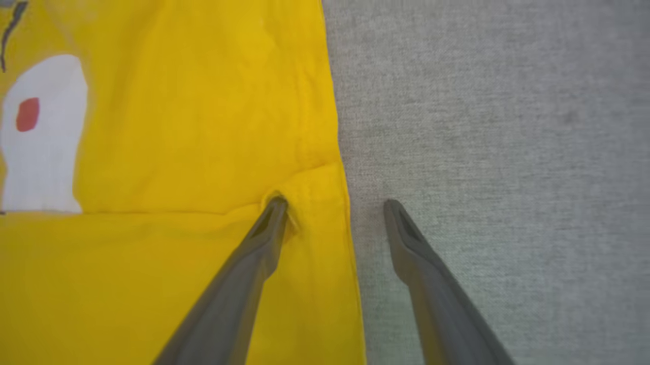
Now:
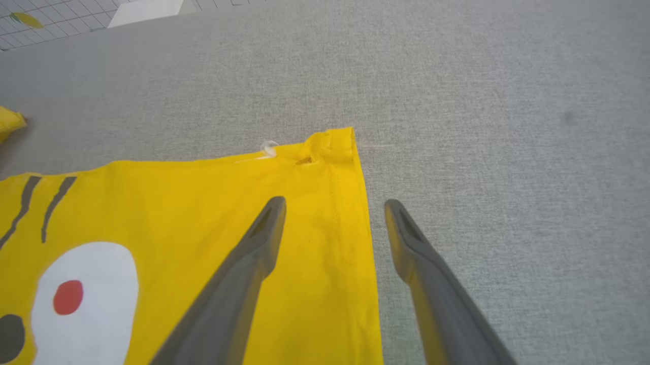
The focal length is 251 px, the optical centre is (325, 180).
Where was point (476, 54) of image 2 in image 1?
out of view
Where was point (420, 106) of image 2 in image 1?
out of view
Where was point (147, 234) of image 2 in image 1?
[117, 138]
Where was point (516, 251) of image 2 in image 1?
[601, 125]
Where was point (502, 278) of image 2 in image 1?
[579, 160]
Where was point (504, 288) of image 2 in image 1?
[580, 173]
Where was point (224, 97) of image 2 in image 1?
out of view
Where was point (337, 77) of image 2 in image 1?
out of view
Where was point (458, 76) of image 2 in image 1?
out of view
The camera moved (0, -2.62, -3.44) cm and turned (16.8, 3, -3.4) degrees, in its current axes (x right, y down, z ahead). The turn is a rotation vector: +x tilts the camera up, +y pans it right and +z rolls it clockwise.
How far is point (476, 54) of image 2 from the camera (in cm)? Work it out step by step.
In image 1: out of view, so can't triangulate
Depth by eye ≈ 19.5 cm
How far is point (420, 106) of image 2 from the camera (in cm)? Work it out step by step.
In image 1: out of view, so can't triangulate
Depth by eye ≈ 17.8 cm
